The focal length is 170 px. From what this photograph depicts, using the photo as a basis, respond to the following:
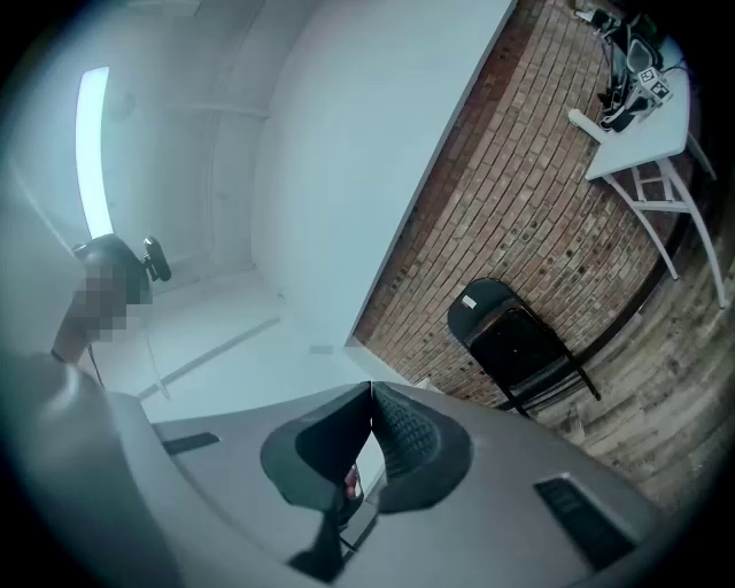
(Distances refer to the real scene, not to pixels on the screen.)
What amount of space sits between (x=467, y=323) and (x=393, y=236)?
0.64 metres

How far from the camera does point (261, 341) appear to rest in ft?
4.48

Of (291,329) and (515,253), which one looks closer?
(515,253)

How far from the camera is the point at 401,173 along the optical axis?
73.6 cm

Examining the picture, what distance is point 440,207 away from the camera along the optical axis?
0.82 m

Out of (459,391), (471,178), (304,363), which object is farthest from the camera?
(304,363)

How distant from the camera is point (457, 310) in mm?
938

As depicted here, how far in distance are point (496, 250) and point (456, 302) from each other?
0.36 m

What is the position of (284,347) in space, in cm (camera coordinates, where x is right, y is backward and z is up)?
(-76.9, -140.7, -45.7)

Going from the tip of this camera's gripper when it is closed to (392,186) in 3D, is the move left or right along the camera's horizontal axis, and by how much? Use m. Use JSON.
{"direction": "right", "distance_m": 0.112}

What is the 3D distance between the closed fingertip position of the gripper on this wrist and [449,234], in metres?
0.94

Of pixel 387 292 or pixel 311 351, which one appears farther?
pixel 311 351

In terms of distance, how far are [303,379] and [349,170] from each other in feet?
4.95

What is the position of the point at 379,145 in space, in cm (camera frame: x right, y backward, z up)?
(4.2, -72.5, 77.4)

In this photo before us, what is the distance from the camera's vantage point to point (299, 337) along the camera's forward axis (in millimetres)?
1525

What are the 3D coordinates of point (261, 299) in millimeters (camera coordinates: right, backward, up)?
(-1178, -1676, -36)

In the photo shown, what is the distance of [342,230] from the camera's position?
105.5 cm

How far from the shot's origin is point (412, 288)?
109.9 cm

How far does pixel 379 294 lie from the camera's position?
1.27m

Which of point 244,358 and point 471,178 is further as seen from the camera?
point 244,358

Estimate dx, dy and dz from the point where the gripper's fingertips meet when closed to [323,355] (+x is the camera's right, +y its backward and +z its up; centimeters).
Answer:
(-41.6, -135.0, -47.4)

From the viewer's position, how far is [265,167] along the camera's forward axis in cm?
124.6

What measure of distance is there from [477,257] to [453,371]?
821mm

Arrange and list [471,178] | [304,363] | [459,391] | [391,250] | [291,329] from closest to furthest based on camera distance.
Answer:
[471,178] < [391,250] < [459,391] < [304,363] < [291,329]

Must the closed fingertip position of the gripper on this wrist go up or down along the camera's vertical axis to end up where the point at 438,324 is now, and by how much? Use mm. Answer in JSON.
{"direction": "down", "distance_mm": 135}

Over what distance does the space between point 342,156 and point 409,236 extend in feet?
2.04

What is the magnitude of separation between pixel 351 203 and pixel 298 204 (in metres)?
0.54
